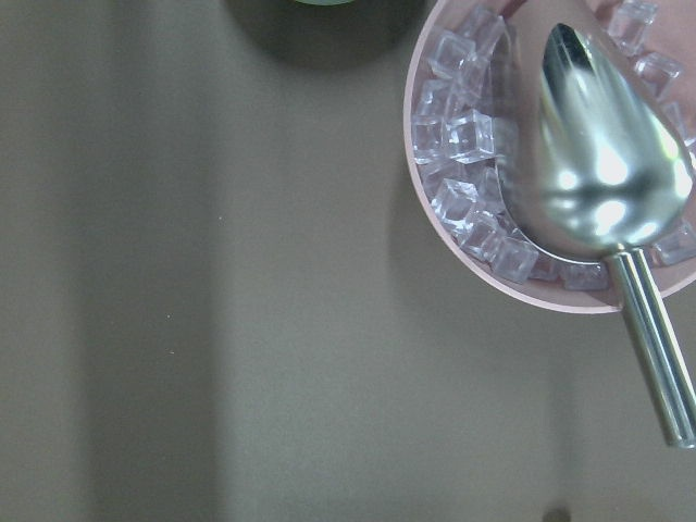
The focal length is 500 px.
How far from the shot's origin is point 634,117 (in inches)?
10.00

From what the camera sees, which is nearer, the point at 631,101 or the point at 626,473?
the point at 631,101

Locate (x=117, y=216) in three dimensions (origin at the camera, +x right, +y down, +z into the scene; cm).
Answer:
(-15.4, -2.8, 33.4)

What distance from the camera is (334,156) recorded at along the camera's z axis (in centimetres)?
34.1

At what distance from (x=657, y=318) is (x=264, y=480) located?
26.9 cm

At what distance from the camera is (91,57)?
0.33 meters

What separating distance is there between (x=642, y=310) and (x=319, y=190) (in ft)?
0.67

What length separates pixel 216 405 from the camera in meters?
0.35

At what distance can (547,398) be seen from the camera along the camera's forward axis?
36.4cm

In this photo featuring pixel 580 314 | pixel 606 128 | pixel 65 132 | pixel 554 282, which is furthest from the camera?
pixel 580 314

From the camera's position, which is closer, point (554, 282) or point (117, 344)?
point (554, 282)

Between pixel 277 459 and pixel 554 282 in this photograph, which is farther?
pixel 277 459

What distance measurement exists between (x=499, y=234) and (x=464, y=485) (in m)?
0.20

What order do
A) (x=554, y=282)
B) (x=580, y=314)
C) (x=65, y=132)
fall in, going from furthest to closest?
(x=580, y=314) > (x=65, y=132) > (x=554, y=282)

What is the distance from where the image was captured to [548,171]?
265 mm

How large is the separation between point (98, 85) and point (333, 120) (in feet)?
0.51

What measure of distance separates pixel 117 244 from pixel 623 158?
306 mm

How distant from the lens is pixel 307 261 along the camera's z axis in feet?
1.13

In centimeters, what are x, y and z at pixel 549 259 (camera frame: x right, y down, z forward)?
(11.5, 0.0, 28.8)

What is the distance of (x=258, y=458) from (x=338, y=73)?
27.1cm

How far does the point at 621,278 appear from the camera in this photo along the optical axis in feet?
0.83

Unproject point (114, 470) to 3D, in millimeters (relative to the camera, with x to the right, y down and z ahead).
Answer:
(-162, 146, 347)

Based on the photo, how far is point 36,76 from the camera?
1.064 ft
